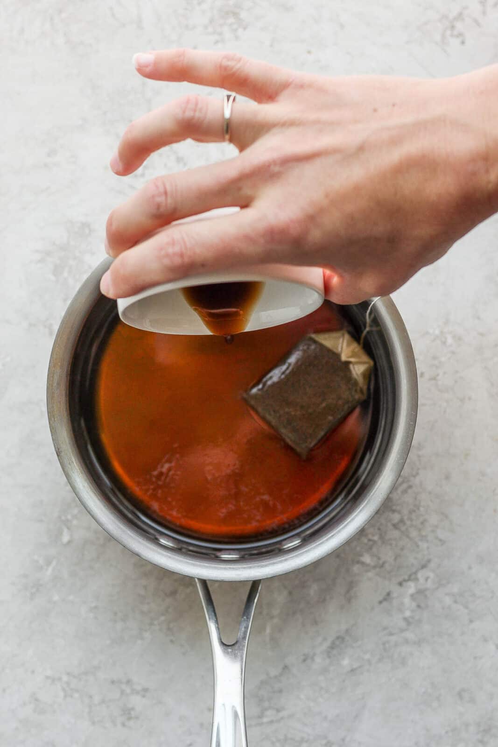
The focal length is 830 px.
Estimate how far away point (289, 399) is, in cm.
42.0
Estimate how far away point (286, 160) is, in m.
0.31
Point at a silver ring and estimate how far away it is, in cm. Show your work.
Position in the image: (227, 114)
Opposite edges: (225, 142), (228, 93)
Apparent size = √((228 - 225)² + (142 - 93)²) = 49 px
True size ≈ 1.8 cm
Distance from the camera = focal length × true size / apparent size = 830 × 1.8 / 49 = 30.5 cm
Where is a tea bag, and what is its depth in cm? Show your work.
Position in the image: (313, 388)
Opposite edges: (271, 426), (359, 345)
Apparent size = √((359 - 271)² + (426 - 345)²) = 120 px
True size ≈ 6.0 cm
Distance from the camera = focal length × true size / apparent size = 830 × 6.0 / 120 = 41.5 cm
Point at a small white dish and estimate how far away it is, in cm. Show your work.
Position in the image: (266, 312)
Opposite edges: (119, 309), (322, 284)
Apparent size = √((322 - 119)² + (309 - 284)²) = 205 px
True size ≈ 8.5 cm
Distance from the camera = focal length × true size / apparent size = 830 × 8.5 / 205 = 34.4 cm
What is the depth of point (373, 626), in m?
0.44
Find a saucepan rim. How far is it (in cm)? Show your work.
Position in the image: (226, 564)
Opposite edges: (53, 441), (399, 471)
Apparent size = √((399 - 53)² + (471 - 441)²) = 347 px
True size ≈ 15.5 cm
Distance from the camera = focal length × true size / apparent size = 830 × 15.5 / 347 = 37.1 cm
